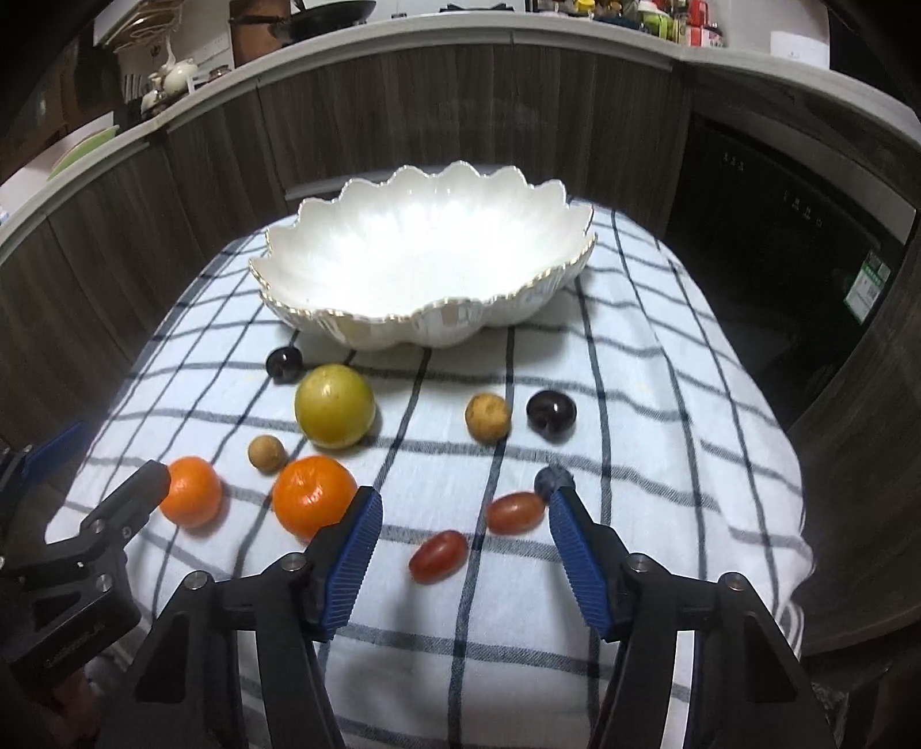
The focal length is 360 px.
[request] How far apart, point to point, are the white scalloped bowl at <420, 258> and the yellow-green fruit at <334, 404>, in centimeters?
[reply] 20.2
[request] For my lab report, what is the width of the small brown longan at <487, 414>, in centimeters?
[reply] 2.4
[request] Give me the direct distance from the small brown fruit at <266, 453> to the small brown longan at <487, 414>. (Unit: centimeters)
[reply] 13.0
